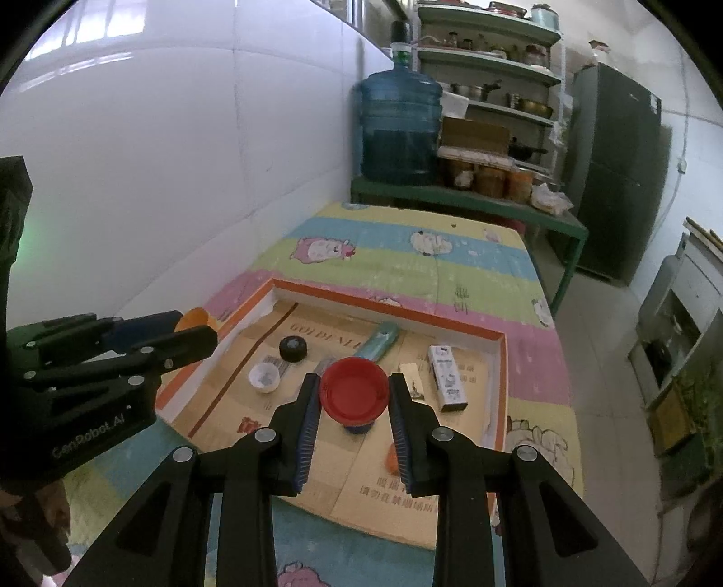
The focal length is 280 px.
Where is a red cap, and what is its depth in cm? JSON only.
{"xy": [355, 386], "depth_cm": 11.5}
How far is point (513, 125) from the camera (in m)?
1.447
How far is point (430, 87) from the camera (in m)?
0.623
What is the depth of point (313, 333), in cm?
32.2
